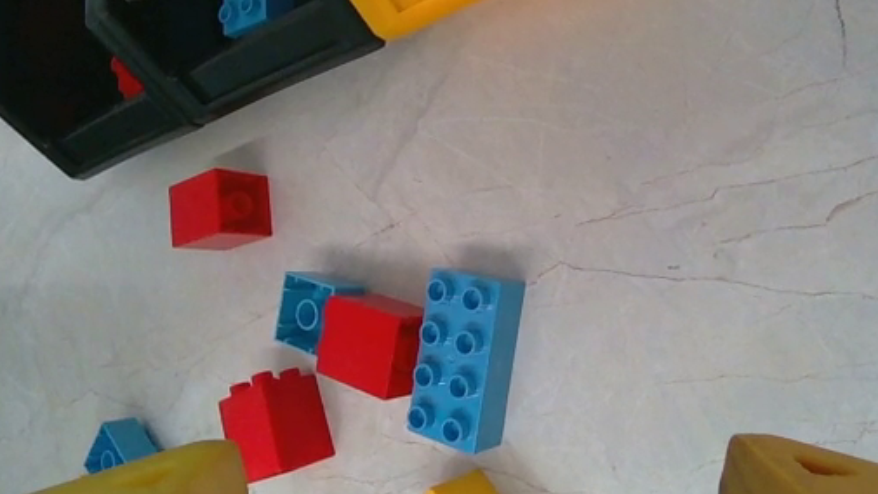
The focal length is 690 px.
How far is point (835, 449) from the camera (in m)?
0.199
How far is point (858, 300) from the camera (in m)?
0.198
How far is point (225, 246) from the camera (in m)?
0.348
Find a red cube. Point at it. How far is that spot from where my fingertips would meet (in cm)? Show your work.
Where the fingertips would meet: pixel (480, 475), depth ≈ 9.3 cm
Red cube: pixel (218, 207), depth ≈ 32.0 cm
Ahead = object depth - fingertip depth = 32.0 - 9.3 = 22.7 cm
Right of the fingertips ≈ -12.0 cm
Down from the fingertips ≈ -4.0 cm
Distance = sqrt(ahead^2 + right^2 + down^2) = sqrt(22.7^2 + (-12.0)^2 + (-4.0)^2) = 26.0 cm
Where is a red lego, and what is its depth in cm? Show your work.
Location: (275, 420)
Edge pixels: (260, 373), (288, 470)
Apparent span = sqrt((288 - 260)^2 + (470 - 373)^2) = 101 px
Physical span ≈ 4.3 cm
Distance from the camera = focal length * physical span / apparent span = 690 * 4.3 / 101 = 29.4 cm
